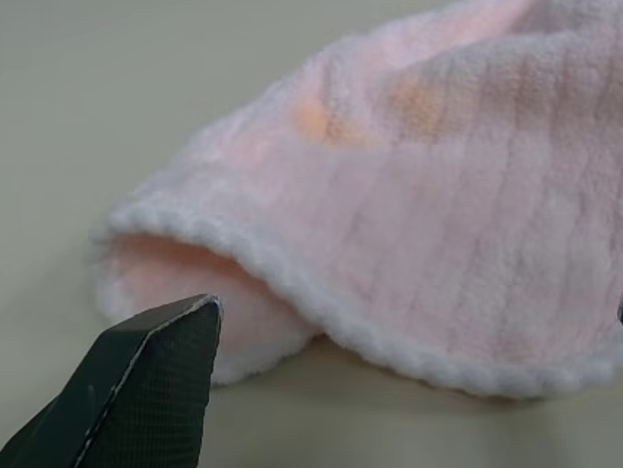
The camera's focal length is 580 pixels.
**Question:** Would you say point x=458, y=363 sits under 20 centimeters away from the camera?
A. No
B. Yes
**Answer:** B

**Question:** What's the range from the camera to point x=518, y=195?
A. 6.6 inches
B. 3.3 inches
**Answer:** A

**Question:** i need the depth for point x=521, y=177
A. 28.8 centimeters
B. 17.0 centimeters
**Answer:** B

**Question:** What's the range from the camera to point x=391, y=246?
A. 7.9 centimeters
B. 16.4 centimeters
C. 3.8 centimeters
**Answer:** B

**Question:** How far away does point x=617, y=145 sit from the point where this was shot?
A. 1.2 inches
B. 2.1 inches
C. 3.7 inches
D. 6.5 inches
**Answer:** D

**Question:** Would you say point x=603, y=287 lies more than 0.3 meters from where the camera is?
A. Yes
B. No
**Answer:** B

